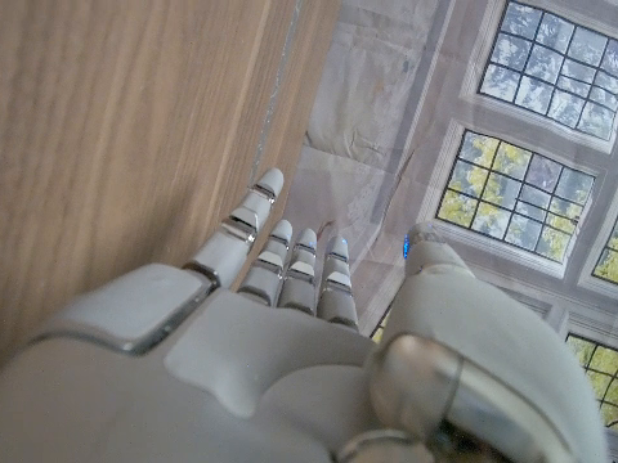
- What is the true 3D distance from the surface at (563, 102) to the surface at (480, 214) (centimetres)?
- 24.6 centimetres.
- Tell me how much more distant the surface at (563, 102) is than the surface at (218, 199). In centimetres, please.
- 29.0 centimetres.
- Find out if the surface at (178, 250) is farther than 40 centimetres from the camera
- No.
- i need the depth for the surface at (416, 115)
In centimetres, please.
- 55.4 centimetres.
- Using depth, how far is the surface at (381, 304) from the surface at (416, 115) (centimetres)?
- 34.7 centimetres.
